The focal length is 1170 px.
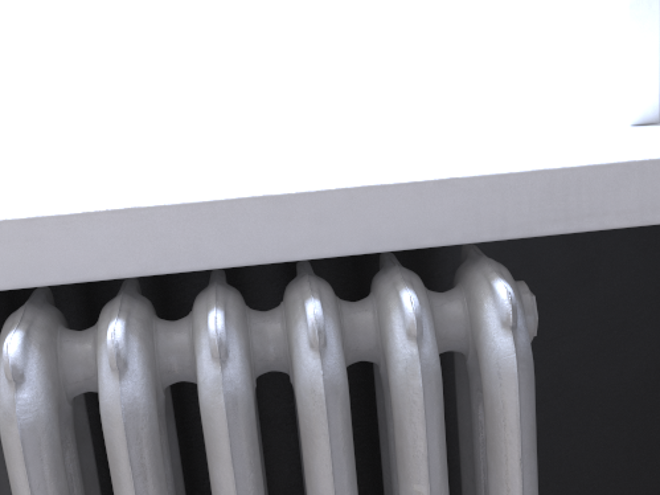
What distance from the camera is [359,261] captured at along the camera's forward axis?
4.63ft

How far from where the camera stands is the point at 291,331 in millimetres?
1082

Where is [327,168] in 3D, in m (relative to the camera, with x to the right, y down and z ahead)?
(0.00, -0.08, 1.18)

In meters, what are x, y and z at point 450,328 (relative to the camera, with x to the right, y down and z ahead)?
(0.12, 0.08, 1.13)

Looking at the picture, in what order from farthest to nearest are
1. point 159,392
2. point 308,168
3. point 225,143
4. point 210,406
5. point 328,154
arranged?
point 225,143 → point 328,154 → point 308,168 → point 159,392 → point 210,406

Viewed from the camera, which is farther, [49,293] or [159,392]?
[49,293]

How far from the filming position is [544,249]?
1.43 metres

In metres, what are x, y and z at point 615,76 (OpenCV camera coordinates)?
(0.32, -0.19, 1.31)

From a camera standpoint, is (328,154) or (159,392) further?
(328,154)

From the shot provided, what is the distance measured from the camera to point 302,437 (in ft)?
3.52

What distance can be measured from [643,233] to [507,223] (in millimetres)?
392

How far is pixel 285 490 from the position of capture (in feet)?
4.84

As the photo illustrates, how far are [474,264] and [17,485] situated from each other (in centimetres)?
47

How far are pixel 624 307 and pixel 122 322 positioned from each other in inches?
26.8

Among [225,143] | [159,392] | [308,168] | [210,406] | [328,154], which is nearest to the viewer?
[210,406]

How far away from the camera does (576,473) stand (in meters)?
1.50

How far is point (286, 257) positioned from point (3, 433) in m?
0.29

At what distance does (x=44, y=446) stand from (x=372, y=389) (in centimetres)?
51

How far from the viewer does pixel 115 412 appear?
1028mm

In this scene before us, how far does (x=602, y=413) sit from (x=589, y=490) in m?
0.11

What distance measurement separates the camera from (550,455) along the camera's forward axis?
1.49m

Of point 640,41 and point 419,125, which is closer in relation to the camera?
point 640,41

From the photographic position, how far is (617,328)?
1.46 m
